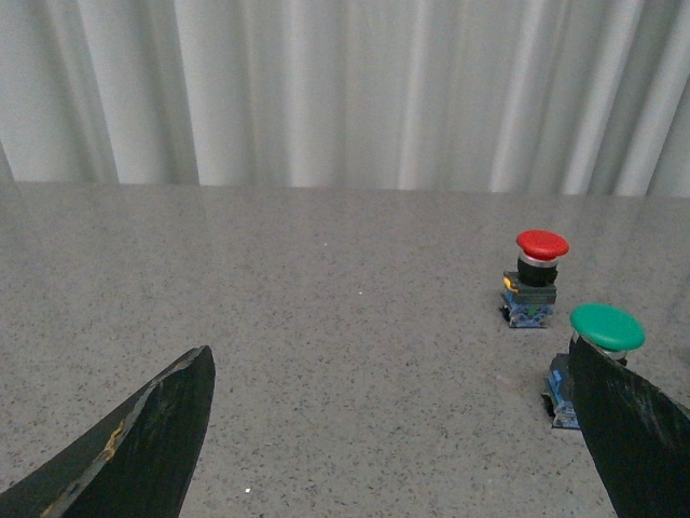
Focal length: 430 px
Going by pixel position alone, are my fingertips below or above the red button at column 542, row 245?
Below.
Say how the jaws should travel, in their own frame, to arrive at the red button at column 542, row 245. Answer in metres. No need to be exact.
0.14 m to the right, 0.08 m down, 0.21 m forward.
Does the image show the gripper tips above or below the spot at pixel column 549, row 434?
Above.
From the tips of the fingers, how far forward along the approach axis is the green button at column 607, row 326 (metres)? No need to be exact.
About 0.12 m.
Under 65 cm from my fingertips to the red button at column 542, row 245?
Yes.
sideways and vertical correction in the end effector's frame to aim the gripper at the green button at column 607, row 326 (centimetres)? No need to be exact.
14 cm to the right, 9 cm down.
